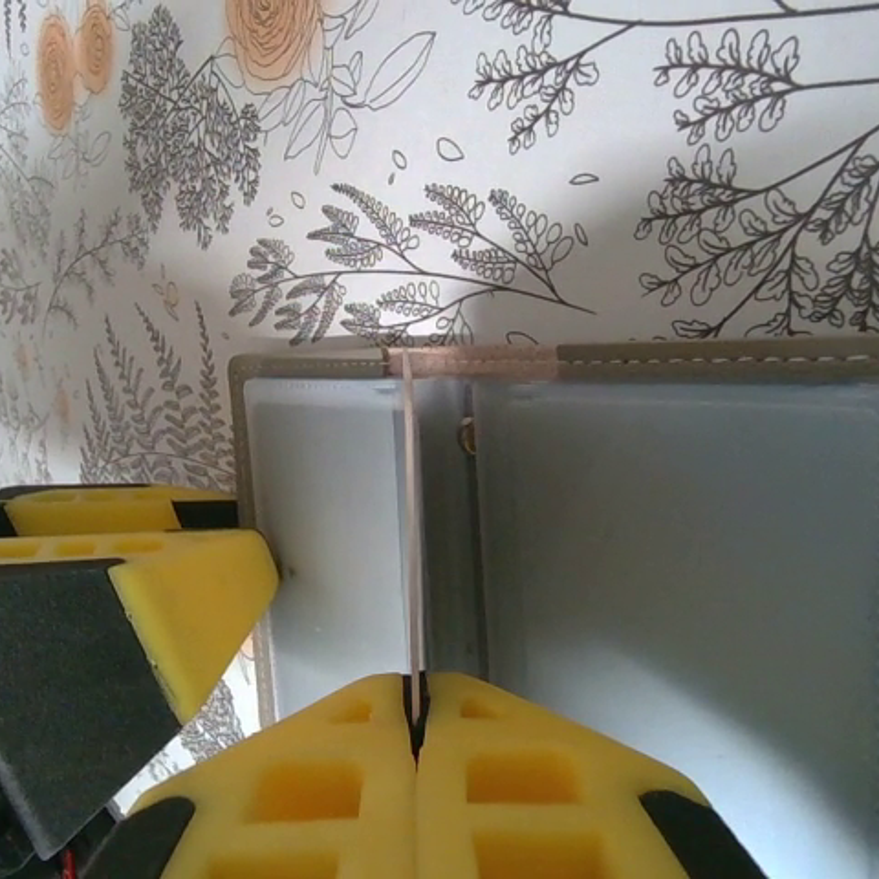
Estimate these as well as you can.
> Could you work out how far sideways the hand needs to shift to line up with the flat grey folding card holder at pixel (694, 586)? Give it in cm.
3.8 cm to the right, more or less.
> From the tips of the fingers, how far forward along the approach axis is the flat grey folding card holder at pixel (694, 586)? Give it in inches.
That'd be 0.4 in.
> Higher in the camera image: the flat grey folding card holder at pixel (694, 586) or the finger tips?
In the camera image, the flat grey folding card holder at pixel (694, 586) appears higher than the finger tips.
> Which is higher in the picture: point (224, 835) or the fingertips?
The fingertips are higher in the picture.
